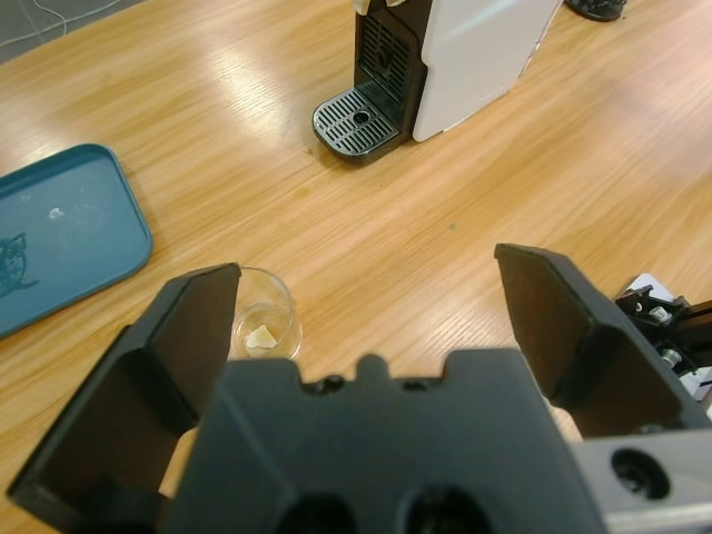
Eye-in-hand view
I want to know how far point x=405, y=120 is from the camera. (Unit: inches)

14.1 in.

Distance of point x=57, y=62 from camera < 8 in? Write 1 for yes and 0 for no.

0

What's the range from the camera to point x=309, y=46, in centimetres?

43.7 cm.

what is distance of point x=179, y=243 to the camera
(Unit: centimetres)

33.3 cm.

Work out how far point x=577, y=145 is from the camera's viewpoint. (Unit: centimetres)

41.6 cm.

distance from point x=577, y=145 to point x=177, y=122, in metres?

0.488 m.

